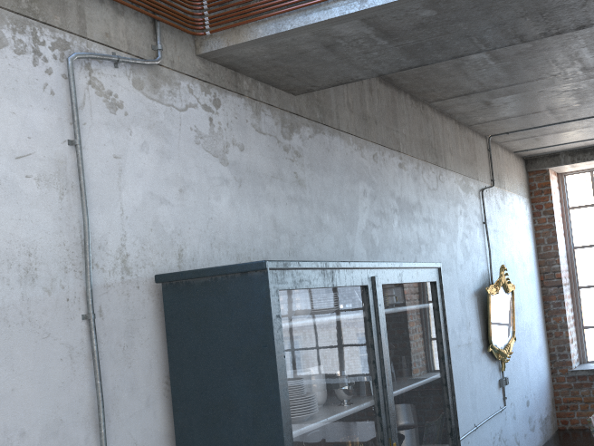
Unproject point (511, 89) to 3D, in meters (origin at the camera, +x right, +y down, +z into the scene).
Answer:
(1.99, -1.24, 7.44)

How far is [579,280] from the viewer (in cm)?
1190

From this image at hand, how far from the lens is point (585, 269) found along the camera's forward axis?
39.0 feet

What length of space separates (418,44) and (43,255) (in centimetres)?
233

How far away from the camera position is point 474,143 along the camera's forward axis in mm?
9056

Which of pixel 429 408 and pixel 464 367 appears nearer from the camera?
pixel 429 408

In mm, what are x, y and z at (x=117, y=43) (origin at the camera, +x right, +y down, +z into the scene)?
(-795, -795, 3621)

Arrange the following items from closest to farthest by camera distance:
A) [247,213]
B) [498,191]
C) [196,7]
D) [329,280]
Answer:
[329,280], [196,7], [247,213], [498,191]

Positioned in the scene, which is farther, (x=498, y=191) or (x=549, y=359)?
(x=549, y=359)

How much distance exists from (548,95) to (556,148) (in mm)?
3291

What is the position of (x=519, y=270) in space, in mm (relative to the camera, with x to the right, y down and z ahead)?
(2871, 614, 10268)

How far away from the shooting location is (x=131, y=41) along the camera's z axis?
3715 millimetres

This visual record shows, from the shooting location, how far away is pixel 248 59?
432 centimetres

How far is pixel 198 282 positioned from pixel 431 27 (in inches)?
69.8

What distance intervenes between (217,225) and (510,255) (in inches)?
258

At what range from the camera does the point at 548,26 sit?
424cm

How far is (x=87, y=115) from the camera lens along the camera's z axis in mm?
3376

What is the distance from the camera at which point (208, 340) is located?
3.43 meters

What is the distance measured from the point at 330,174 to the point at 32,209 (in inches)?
107

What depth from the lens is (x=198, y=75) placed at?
4.17m

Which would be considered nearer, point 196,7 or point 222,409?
point 222,409

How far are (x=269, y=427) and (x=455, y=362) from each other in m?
4.41

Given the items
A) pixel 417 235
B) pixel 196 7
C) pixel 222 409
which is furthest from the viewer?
pixel 417 235
